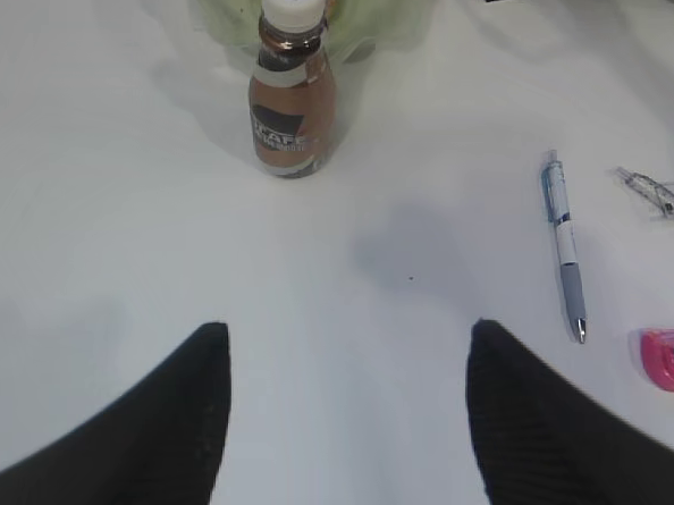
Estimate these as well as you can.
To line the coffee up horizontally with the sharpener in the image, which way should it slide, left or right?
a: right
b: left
a
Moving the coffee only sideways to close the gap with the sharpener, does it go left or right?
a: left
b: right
b
